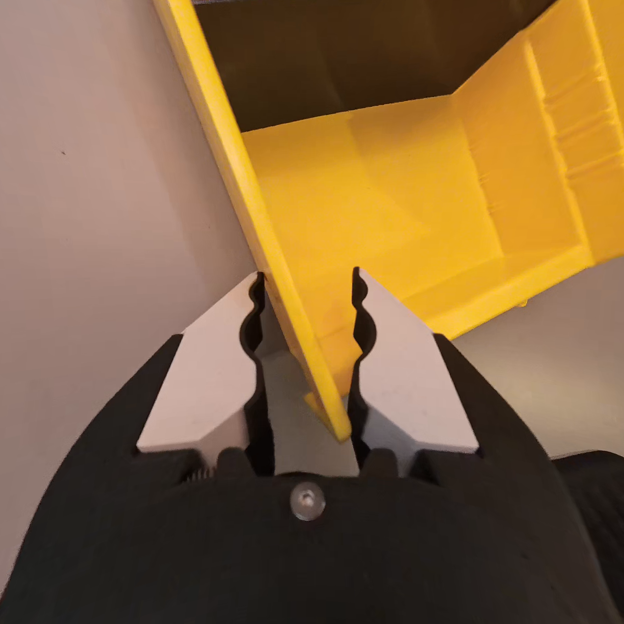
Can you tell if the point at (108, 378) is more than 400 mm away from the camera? no
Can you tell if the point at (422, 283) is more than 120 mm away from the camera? yes
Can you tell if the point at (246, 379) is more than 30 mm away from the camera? yes
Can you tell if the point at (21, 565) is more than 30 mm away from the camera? yes
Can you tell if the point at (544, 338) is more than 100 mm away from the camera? yes
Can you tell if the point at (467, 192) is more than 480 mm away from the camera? no
